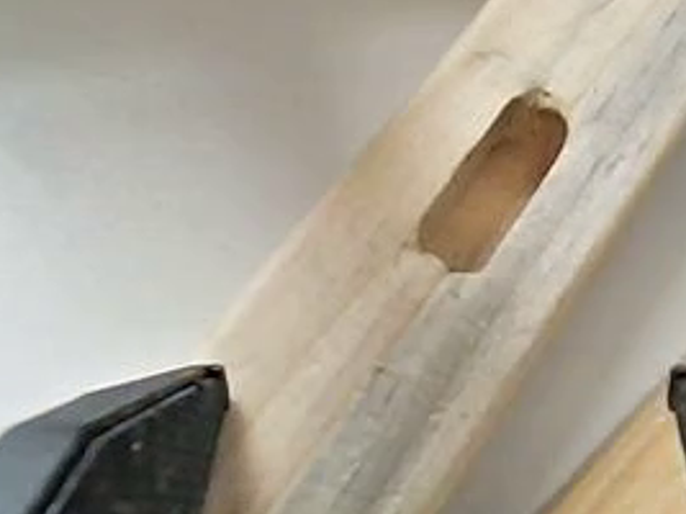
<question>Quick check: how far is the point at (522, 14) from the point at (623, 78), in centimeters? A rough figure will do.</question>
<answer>2 cm</answer>
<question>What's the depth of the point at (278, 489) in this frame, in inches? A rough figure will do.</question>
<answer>4 in</answer>
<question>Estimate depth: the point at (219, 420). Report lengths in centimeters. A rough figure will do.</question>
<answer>10 cm</answer>
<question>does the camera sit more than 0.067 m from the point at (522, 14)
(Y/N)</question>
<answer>Y</answer>
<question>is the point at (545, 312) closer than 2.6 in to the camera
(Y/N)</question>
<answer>N</answer>
